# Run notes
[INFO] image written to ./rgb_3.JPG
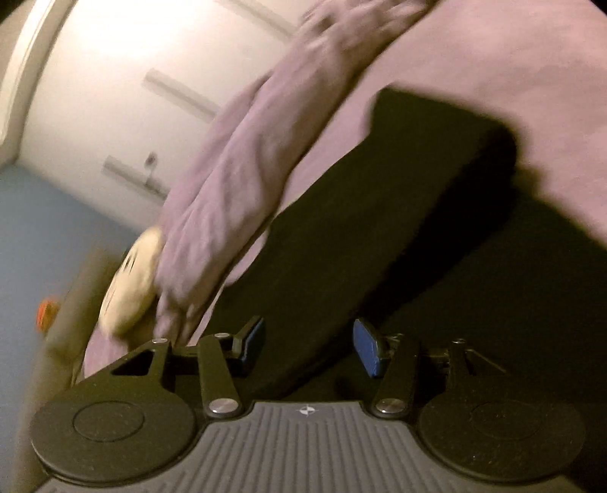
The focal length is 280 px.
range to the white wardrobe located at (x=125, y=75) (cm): 146.1
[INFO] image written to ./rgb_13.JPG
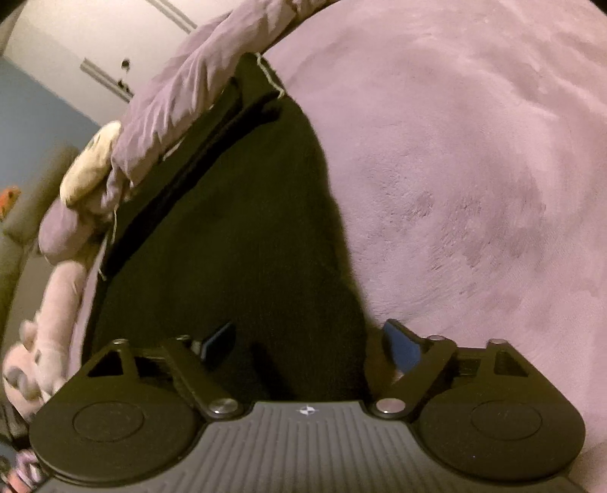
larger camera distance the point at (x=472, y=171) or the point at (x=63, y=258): point at (x=63, y=258)
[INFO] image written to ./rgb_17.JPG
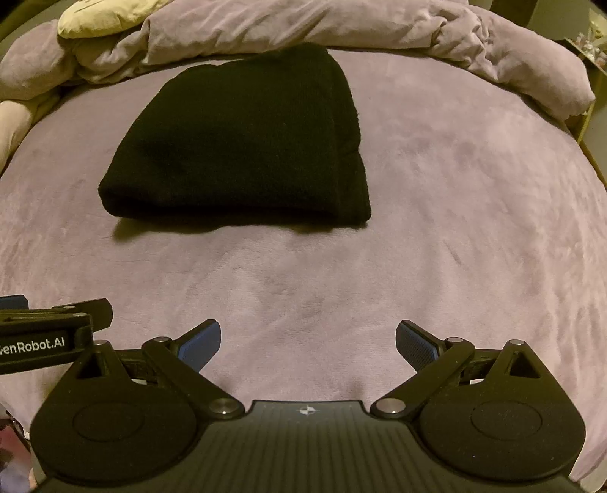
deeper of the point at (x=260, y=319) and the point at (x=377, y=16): point at (x=377, y=16)
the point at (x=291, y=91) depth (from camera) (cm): 29.3
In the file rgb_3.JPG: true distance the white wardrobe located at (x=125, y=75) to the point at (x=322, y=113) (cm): 198.9
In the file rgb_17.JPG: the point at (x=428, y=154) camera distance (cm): 34.3
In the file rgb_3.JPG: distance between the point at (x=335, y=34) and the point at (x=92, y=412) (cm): 59.5
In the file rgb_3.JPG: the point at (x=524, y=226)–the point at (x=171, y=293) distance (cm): 63.6
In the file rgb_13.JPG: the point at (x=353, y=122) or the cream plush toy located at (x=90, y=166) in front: point at (x=353, y=122)
